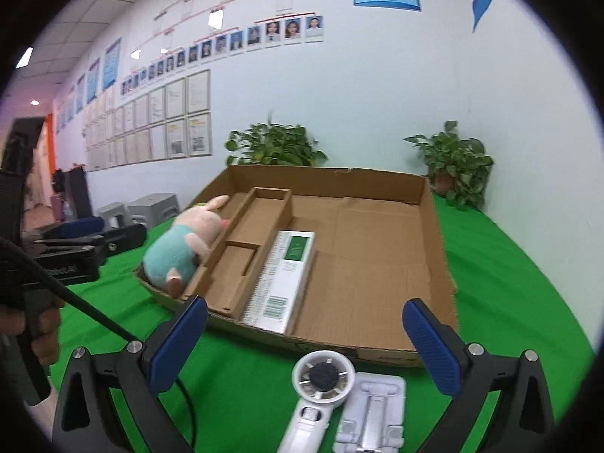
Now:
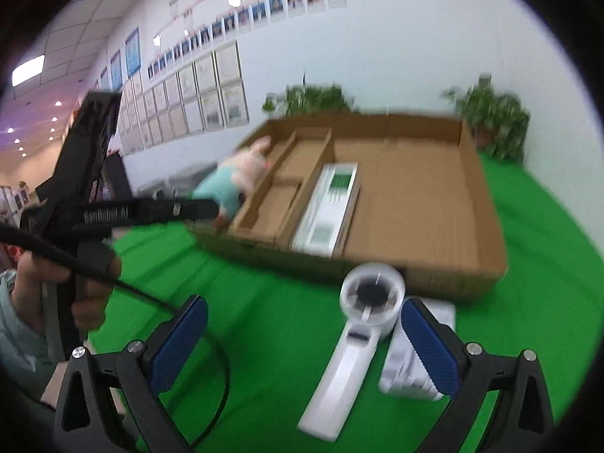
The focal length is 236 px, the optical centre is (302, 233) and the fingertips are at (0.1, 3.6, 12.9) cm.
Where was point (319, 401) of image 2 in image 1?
out of view
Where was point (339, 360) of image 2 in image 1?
[294, 434]
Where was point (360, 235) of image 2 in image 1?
[313, 307]
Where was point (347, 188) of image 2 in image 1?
[302, 257]
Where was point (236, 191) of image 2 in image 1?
[191, 253]
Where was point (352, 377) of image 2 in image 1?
[307, 448]
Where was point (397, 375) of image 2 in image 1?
[349, 443]
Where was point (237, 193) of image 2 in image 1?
[192, 254]
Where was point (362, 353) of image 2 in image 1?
[315, 429]
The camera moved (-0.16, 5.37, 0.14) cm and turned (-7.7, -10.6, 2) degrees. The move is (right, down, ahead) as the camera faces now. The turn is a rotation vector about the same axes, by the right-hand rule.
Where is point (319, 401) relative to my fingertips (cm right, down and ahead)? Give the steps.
In image 1: out of view, so can't triangulate
Depth ~ 15.5 cm
Right of the camera ~ 1.3 cm
Down from the camera ~ 13.6 cm
From the fingertips = (right, down, depth) - fingertips = (1.3, 13.6, 15.5) - (0.1, 3.6, 12.9) = (1.2, 10.0, 2.6) cm
Is that point where the fingertips would close? no
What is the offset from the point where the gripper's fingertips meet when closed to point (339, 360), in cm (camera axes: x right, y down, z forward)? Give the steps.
In image 1: (294, 434)
Lens distortion: too large to triangulate
Depth ~ 17.9 cm
Right of the camera ~ 3.1 cm
Down from the camera ~ 10.9 cm
From the fingertips = (right, down, depth) - fingertips = (3.1, 10.9, 17.9) - (0.1, 3.6, 12.9) = (3.0, 7.3, 5.0) cm
Is that point where the fingertips would close? no
